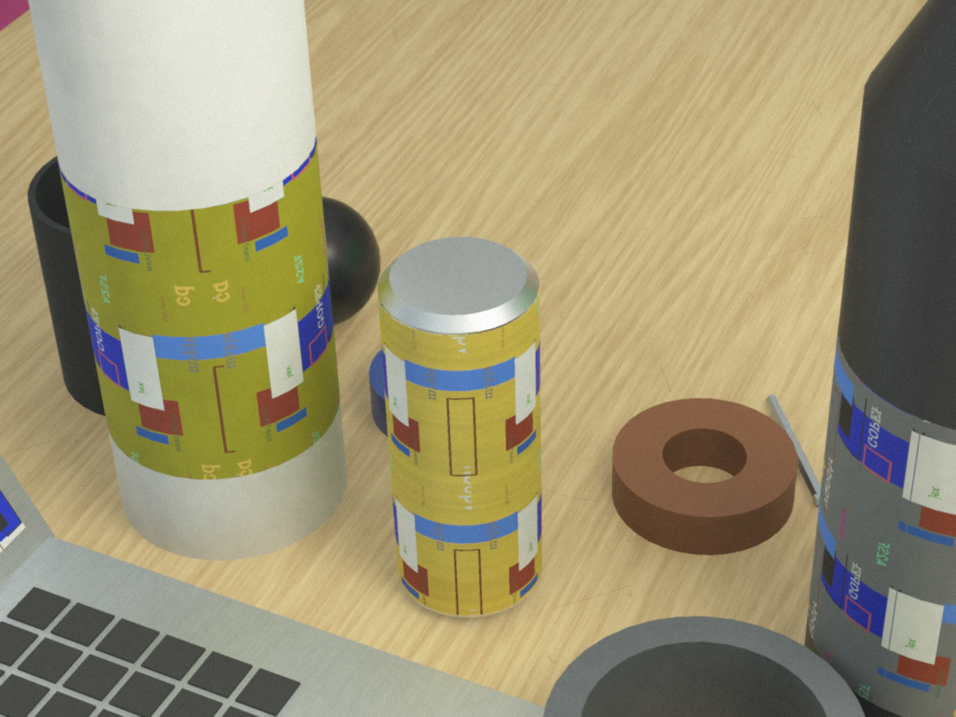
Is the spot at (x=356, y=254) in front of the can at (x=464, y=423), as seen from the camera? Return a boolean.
false

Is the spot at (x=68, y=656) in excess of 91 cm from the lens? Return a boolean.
false

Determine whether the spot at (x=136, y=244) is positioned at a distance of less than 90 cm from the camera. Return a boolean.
true

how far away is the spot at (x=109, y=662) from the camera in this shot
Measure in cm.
approximately 65.5 cm

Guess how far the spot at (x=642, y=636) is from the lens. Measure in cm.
approximately 61.0 cm

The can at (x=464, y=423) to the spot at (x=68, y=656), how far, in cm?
approximately 16.2 cm

